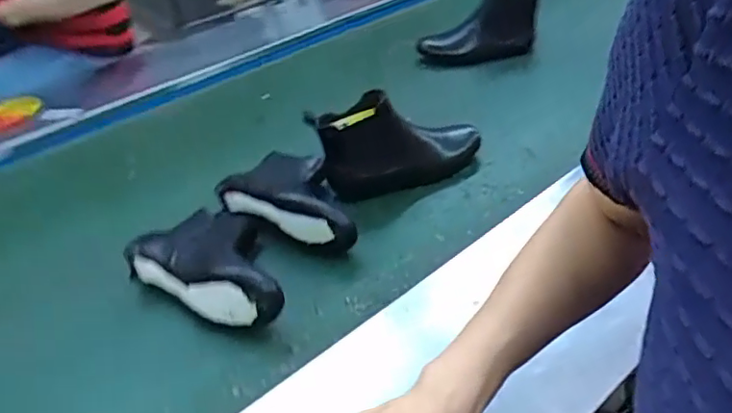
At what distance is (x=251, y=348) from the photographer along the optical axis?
64.4 centimetres

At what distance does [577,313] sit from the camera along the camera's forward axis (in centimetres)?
40.0

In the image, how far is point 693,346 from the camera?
20.2 centimetres

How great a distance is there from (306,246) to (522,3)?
0.750 metres

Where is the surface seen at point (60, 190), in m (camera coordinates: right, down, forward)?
(-0.471, -0.025, 0.936)

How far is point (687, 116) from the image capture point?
0.689 ft

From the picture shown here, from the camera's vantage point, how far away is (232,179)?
0.828m

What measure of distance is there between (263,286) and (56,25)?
0.907 meters

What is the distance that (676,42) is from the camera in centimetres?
21.2

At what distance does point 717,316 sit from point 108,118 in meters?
1.127

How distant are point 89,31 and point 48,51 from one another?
0.344 ft

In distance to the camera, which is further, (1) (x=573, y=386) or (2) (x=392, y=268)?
(2) (x=392, y=268)

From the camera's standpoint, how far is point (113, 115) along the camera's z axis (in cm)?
112.8

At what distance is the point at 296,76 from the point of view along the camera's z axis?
1244mm

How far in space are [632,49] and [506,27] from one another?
3.244 ft

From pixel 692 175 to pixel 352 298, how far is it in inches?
20.81

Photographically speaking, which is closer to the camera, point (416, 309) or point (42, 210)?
point (416, 309)

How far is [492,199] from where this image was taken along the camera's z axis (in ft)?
2.677

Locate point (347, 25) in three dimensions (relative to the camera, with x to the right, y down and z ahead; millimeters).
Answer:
(-40, -416, 1360)

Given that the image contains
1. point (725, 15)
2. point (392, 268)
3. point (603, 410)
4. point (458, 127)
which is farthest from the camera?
point (458, 127)

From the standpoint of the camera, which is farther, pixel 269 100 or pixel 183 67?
pixel 183 67

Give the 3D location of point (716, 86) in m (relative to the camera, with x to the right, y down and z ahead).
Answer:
(0.123, -0.042, 0.198)

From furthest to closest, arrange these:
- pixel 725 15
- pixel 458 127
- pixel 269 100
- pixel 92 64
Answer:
pixel 92 64
pixel 269 100
pixel 458 127
pixel 725 15
